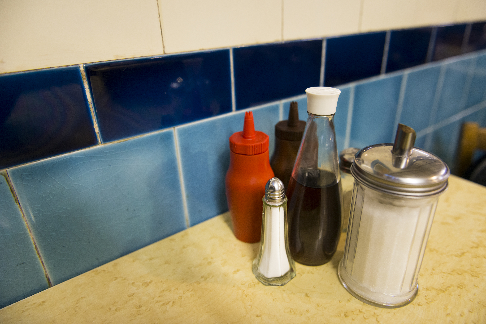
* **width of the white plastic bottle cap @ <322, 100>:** 2.9 cm
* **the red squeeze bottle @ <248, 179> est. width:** 5.5 cm
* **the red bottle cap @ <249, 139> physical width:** 4.8 cm
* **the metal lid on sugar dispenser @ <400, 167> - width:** 8.4 cm
